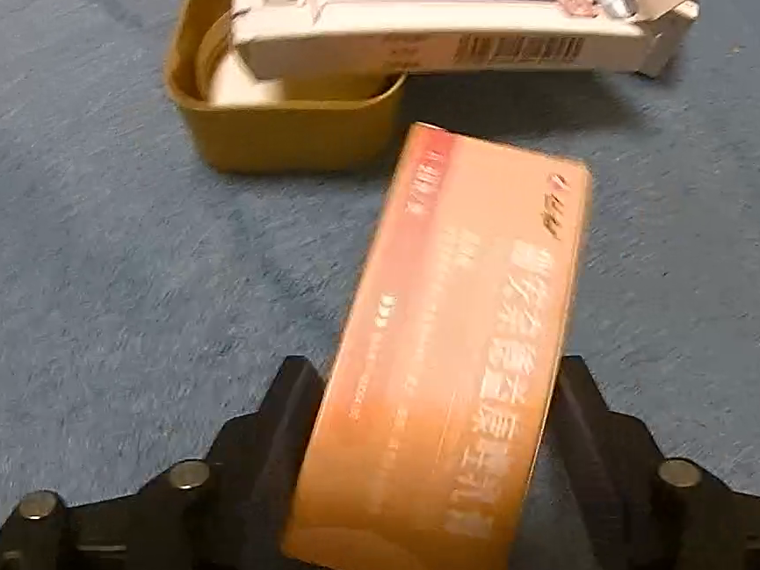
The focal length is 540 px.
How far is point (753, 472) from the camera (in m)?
0.121
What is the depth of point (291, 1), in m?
0.107
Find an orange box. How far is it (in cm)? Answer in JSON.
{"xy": [449, 357], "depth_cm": 9.8}
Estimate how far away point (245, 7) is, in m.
0.105
